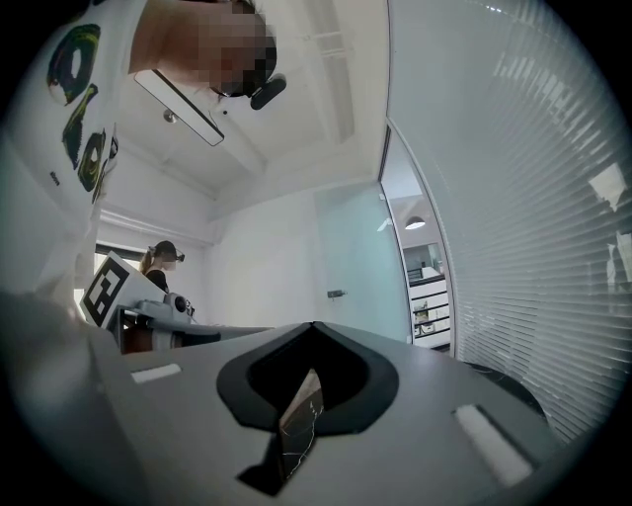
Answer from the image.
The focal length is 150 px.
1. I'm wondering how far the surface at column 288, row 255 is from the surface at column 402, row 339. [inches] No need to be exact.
68
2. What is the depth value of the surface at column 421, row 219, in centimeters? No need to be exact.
311
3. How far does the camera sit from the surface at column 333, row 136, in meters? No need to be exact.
2.06
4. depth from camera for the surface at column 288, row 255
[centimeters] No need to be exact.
193
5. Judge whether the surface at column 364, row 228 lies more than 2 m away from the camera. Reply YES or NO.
NO
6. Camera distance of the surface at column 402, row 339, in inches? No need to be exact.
56
